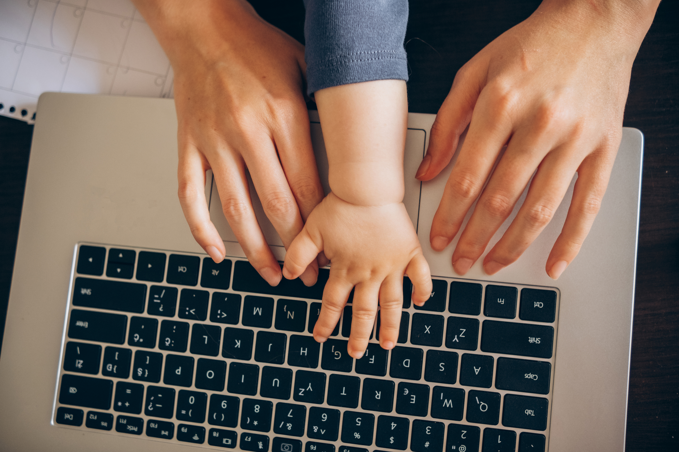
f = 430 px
Seen from the camera, the shift key @ [517, 339] lies at a depth of 23.9 centimetres.
The distance from the shift key @ [517, 339] to the black keyboard key @ [283, 287] is 13.3 centimetres.
Relative to the camera, the black keyboard key @ [283, 287] sits at a depth of 24.9 centimetres.
From where the picture was taken, the spot at [14, 372] is about 25.7 centimetres away.
